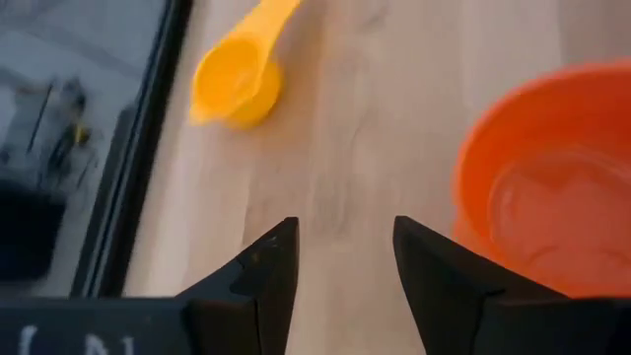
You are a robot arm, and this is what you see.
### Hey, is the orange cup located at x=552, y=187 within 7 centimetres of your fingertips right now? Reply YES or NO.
NO

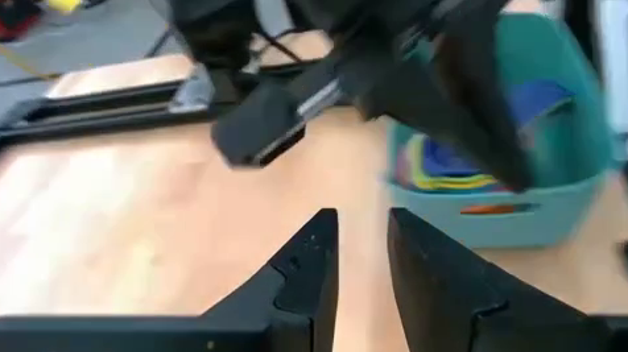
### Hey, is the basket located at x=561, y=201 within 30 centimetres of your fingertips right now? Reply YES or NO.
YES

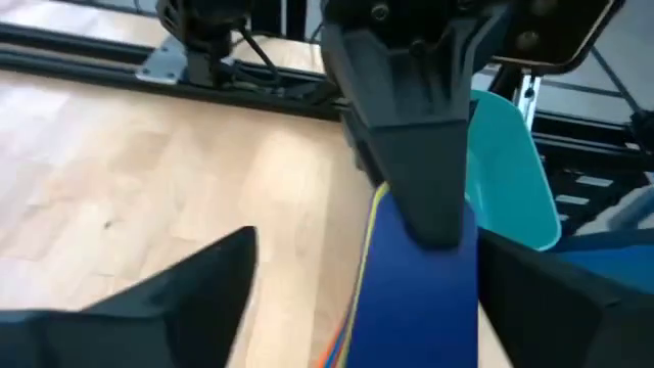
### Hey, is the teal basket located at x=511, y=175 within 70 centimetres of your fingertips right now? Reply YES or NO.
YES

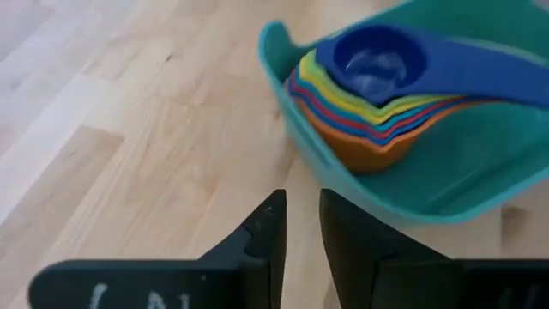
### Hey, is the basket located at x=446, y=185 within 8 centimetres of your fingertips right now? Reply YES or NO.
NO

